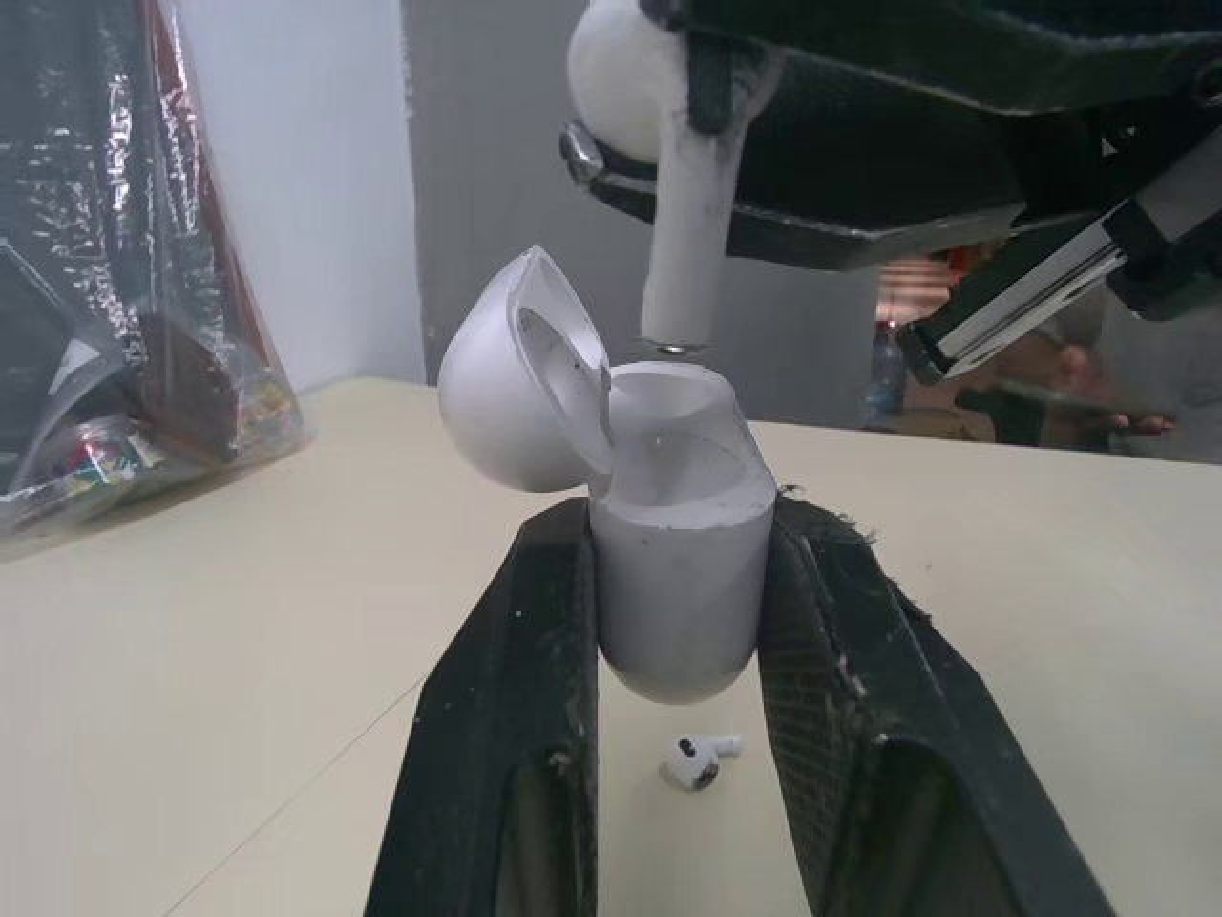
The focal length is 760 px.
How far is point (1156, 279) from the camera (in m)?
0.096
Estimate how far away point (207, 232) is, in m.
0.503
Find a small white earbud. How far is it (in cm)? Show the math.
Location: (694, 755)
Edges: (703, 736), (703, 788)
Apparent size = 788 - 736 = 52 px
Real size ≈ 1.5 cm
Distance = focal length × real size / apparent size = 760 × 1.5 / 52 = 21.9 cm
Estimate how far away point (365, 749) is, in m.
0.255
